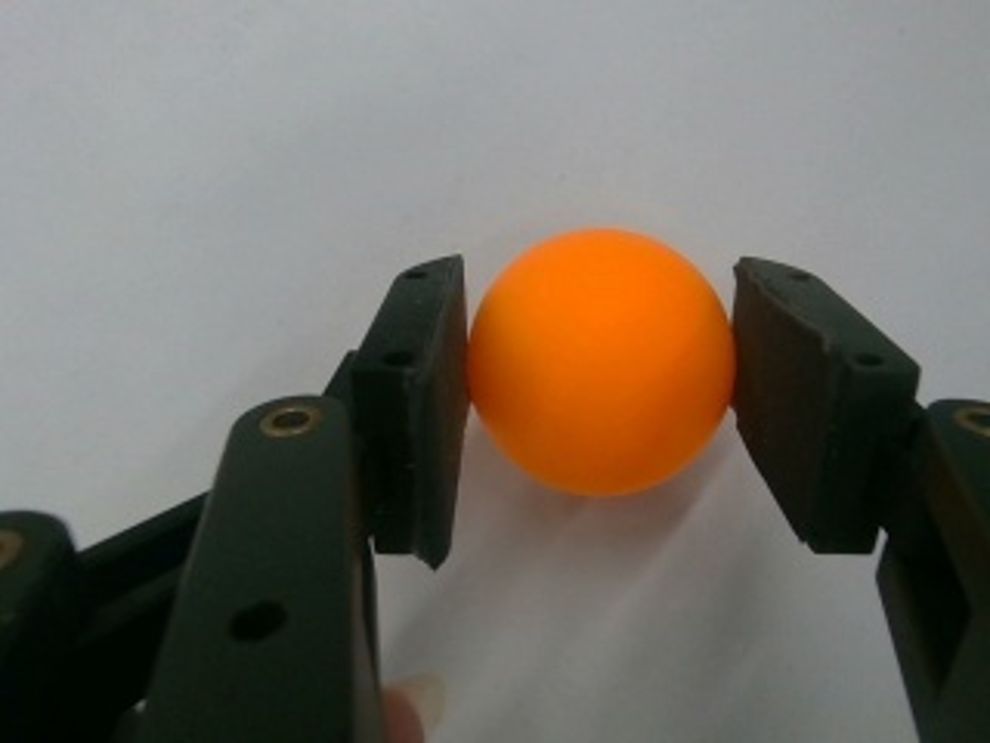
The span of the smooth orange ball at 598,360 from edge to edge is 37 mm.
The smooth orange ball at 598,360 is at a depth of 85 mm.
